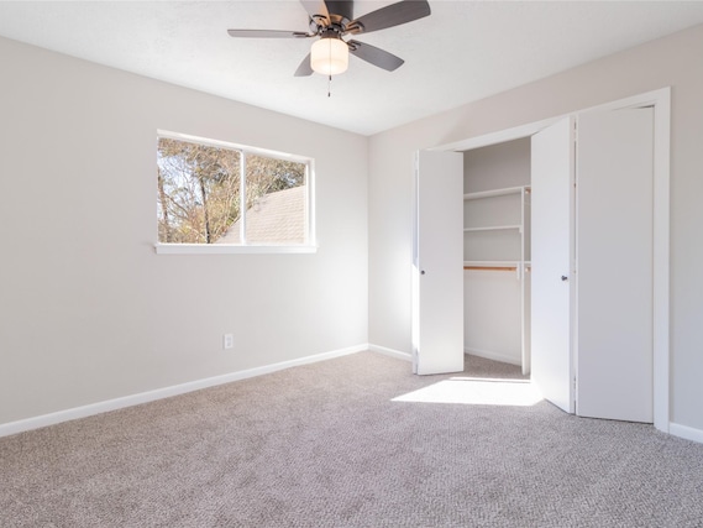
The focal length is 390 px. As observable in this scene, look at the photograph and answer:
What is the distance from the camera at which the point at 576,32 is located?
2458 mm

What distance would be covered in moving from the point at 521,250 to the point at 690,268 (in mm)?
1570

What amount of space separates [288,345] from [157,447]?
67.5 inches

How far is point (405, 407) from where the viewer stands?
2.90 m

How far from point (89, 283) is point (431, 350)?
2.86 meters

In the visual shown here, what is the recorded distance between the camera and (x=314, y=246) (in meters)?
4.08

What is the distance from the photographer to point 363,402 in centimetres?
300

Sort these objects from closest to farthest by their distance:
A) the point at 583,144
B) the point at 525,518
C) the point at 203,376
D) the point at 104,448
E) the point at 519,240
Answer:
the point at 525,518
the point at 104,448
the point at 583,144
the point at 203,376
the point at 519,240

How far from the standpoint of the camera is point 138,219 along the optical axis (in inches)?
117

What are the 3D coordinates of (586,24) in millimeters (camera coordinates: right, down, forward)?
(1398, -1428, 2367)

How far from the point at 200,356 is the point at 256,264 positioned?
0.94m

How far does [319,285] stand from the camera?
416cm

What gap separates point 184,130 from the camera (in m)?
3.20

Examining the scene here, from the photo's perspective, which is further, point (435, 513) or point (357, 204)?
point (357, 204)

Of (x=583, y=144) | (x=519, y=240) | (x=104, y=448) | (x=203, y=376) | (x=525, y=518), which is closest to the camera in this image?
(x=525, y=518)

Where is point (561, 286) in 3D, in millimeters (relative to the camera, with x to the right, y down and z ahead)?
(1514, 160, 2863)

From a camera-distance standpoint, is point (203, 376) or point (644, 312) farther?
point (203, 376)

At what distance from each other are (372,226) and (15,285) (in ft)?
10.6

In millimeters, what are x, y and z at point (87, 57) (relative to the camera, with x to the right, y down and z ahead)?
(-1826, -1424, 2681)

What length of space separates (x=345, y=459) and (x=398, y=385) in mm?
1325

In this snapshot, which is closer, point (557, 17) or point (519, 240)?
point (557, 17)

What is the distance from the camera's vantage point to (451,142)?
3.76m

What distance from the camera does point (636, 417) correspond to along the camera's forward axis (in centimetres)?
262
